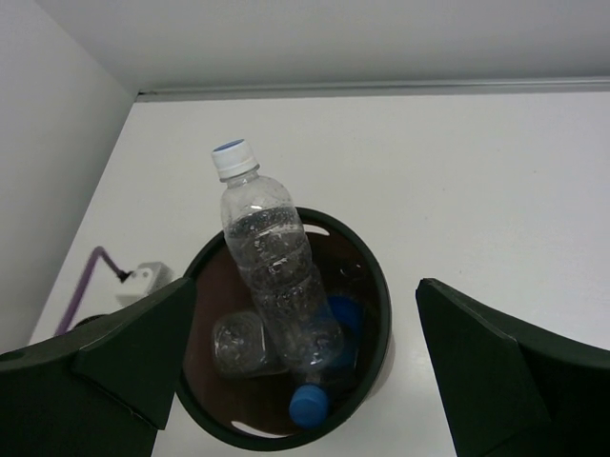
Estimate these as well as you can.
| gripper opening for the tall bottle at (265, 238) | 0.061 meters |
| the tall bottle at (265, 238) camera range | 0.286 meters |
